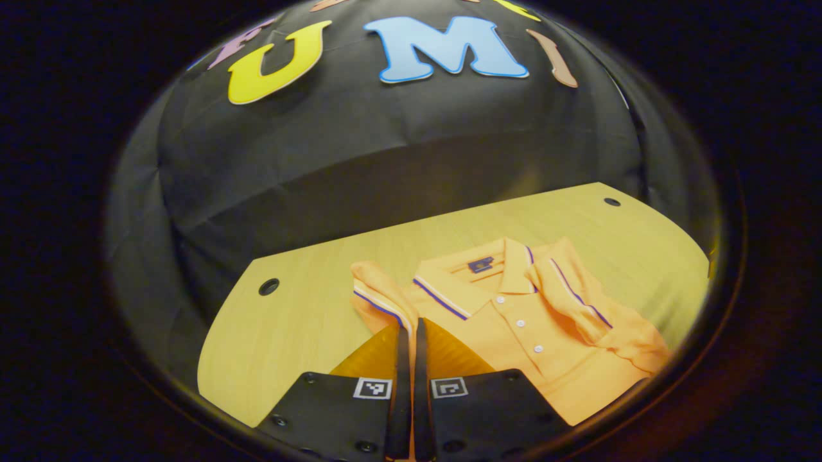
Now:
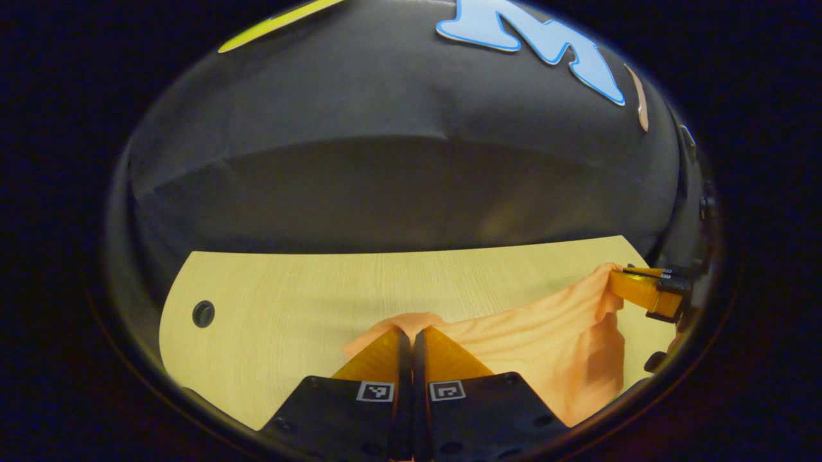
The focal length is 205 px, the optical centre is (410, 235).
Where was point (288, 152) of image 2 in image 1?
[321, 173]
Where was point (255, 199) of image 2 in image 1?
[303, 207]
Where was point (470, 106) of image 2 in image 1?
[417, 122]
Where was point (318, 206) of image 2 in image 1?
[346, 203]
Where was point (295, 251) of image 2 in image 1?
[335, 240]
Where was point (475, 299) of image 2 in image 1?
[459, 237]
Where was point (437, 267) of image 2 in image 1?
[432, 227]
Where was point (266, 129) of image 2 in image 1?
[303, 162]
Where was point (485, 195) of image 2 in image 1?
[450, 173]
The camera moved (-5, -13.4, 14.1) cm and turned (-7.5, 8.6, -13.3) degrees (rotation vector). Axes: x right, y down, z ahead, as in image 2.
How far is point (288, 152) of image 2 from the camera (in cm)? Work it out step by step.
Same point in image 1: (321, 173)
Lens distortion: too large to triangulate
Estimated depth: about 21.8 cm
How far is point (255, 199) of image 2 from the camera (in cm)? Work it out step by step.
Same point in image 1: (303, 207)
Lens distortion: too large to triangulate
Estimated depth: about 24.9 cm
